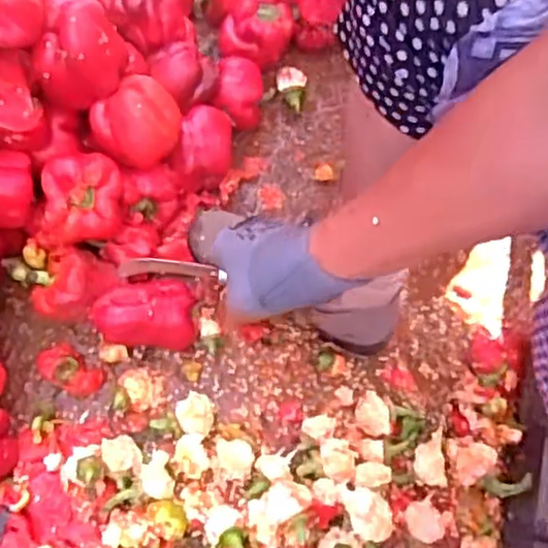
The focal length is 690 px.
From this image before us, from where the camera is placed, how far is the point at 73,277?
69.2cm

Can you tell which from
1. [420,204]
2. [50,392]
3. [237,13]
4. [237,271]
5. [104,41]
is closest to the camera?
[420,204]

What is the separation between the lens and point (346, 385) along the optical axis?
2.451 feet

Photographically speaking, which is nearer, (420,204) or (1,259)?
(420,204)

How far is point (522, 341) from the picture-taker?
772 millimetres

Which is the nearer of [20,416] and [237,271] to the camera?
[237,271]

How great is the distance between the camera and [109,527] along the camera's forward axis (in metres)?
0.647

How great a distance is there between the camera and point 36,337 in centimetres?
75.5

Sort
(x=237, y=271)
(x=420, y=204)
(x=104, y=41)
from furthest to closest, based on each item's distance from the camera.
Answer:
(x=104, y=41) > (x=237, y=271) > (x=420, y=204)

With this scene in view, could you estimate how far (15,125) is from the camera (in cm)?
65.5

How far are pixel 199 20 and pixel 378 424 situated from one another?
0.569m

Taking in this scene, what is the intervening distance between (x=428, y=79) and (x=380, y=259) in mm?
113

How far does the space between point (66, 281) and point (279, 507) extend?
0.307 metres

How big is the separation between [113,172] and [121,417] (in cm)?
25.5

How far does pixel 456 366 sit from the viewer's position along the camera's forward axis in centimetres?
76.0

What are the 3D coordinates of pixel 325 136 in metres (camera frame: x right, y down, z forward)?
(0.064, -0.171, 0.880)

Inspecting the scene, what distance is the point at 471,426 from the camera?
71.7 cm

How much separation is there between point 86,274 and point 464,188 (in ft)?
1.463

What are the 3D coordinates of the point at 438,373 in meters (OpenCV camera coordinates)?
(0.179, 0.109, 0.761)

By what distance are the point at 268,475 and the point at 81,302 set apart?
260 mm

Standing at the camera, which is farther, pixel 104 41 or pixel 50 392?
pixel 50 392

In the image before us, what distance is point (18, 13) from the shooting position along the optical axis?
0.611 m

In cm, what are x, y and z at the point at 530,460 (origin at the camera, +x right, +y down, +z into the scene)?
(25.6, 18.7, 69.4)
